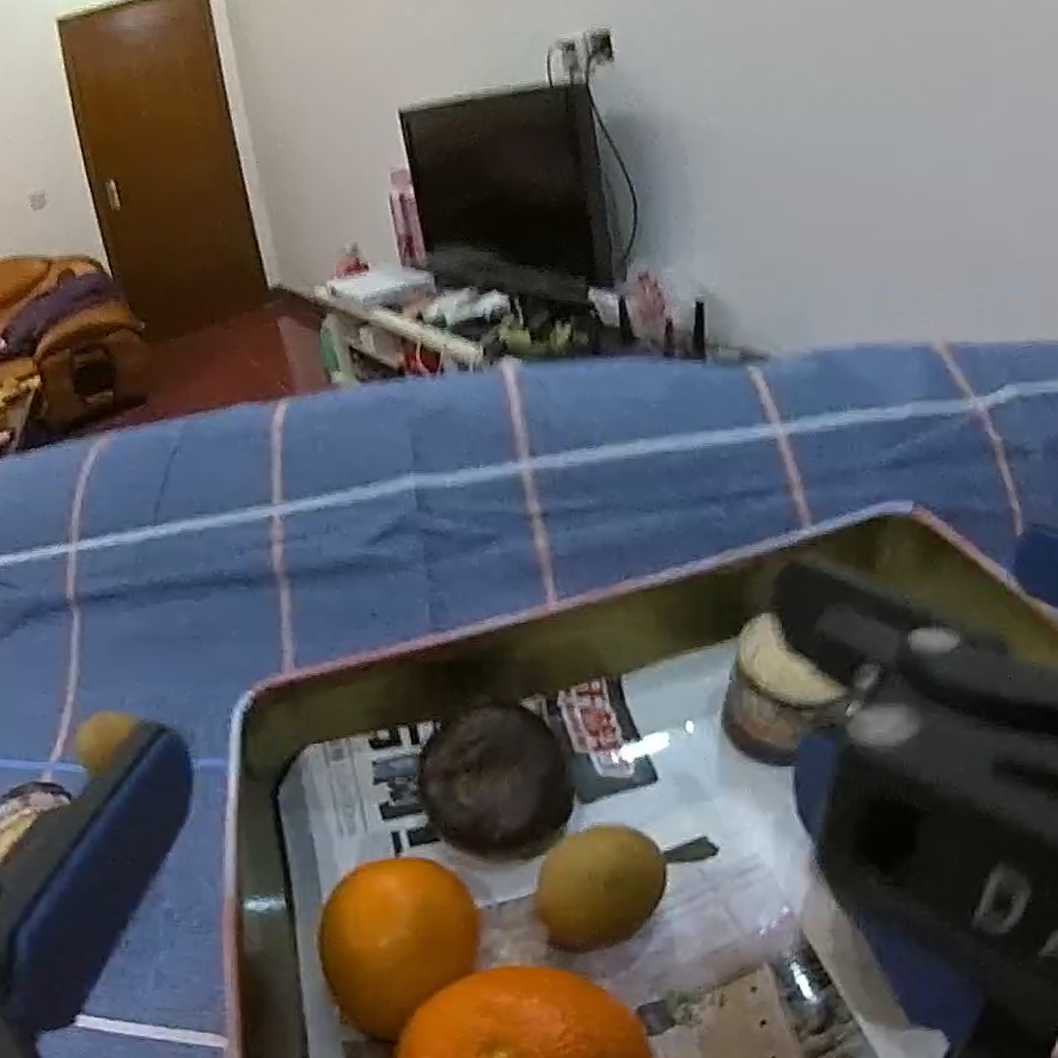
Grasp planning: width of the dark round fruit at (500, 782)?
approximately 37 millimetres
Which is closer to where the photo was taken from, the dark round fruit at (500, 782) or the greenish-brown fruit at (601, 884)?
the greenish-brown fruit
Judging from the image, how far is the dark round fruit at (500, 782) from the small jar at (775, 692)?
approximately 71 millimetres
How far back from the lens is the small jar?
approximately 168 millimetres
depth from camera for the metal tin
approximately 164 millimetres
